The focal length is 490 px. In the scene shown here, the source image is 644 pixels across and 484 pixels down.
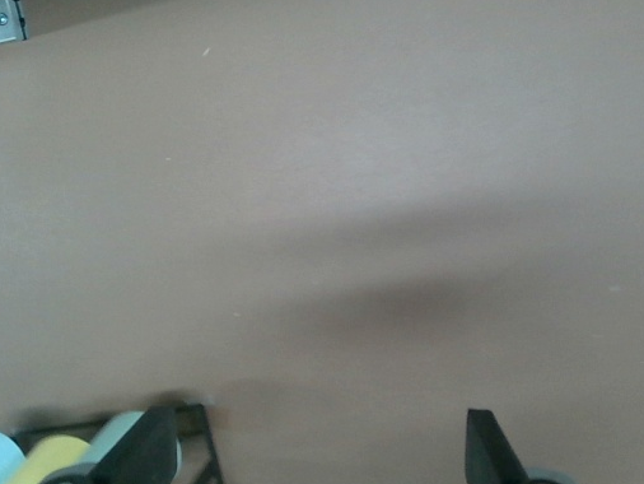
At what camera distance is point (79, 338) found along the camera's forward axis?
1.777ft

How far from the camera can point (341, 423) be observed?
0.506 meters

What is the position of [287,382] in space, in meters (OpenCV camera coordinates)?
(-0.035, 0.144, 0.510)

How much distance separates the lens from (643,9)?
1.345ft

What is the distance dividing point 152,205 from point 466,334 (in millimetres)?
338

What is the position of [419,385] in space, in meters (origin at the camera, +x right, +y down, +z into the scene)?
(0.098, 0.144, 0.488)

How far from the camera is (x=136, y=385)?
0.538 meters

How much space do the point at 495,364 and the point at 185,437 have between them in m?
0.331

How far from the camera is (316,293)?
1.617 feet

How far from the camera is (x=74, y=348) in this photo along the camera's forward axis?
0.544 m

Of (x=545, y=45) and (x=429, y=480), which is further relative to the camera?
(x=429, y=480)

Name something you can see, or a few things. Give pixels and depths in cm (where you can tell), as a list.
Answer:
- rack (190,468): 53.5 cm
- sage green cup (112,433)

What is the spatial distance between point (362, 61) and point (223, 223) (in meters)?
0.206

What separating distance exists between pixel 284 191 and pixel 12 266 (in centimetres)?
30.7

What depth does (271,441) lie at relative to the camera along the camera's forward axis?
52.1cm

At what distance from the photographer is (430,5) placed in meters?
0.440

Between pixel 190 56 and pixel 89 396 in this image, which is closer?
pixel 190 56

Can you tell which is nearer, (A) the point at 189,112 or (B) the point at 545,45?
(B) the point at 545,45
